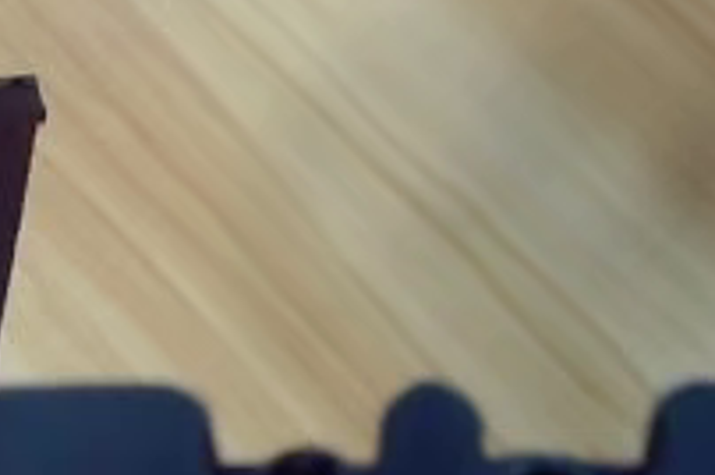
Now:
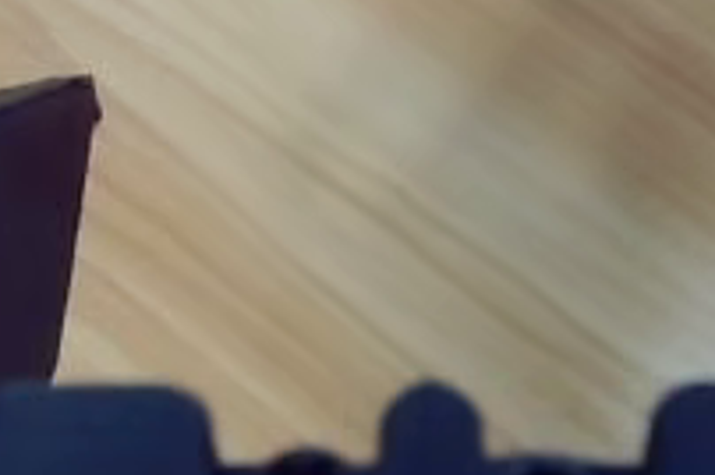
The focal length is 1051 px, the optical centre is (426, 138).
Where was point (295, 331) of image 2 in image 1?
[336, 343]
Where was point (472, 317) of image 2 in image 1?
[534, 360]
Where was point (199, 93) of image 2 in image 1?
[270, 68]
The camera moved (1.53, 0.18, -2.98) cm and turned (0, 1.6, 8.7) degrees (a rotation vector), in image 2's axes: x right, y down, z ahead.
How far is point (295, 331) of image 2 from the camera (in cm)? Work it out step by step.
Match in image 1: (336, 343)
Lens distortion: small
Without the rotation = (336, 343) rotated by (0, -1.6, -8.7) degrees = (339, 357)
Disparity in x = 339 - 295 = 44 px
Pixels from centre = 339 - 426 = -87 px
Depth = (focal length * move right - pixels from centre * move ahead) / disparity = (1051 * 1.53 - (-87) * (-2.98)) / 44 = (1608.03 - 259.26) / 44 = 1348.77 / 44 = 30.7 cm
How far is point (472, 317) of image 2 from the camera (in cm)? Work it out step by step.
Match in image 1: (534, 360)
Lens distortion: small
Without the rotation = (534, 360) rotated by (0, -1.6, -8.7) degrees = (537, 343)
Disparity in x = 537 - 472 = 65 px
Pixels from centre = 537 - 426 = 111 px
Depth = (focal length * move right - pixels from centre * move ahead) / disparity = (1051 * 1.53 - 111 * (-2.98)) / 65 = (1608.03 - (-330.78)) / 65 = 1938.81 / 65 = 29.8 cm
